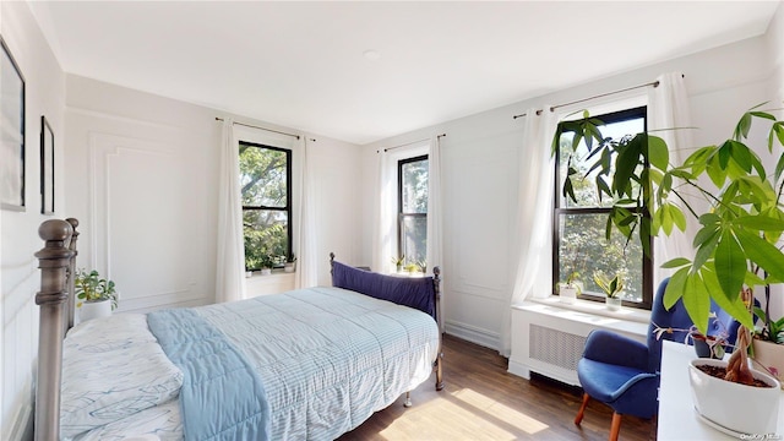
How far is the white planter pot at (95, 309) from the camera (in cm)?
236.3
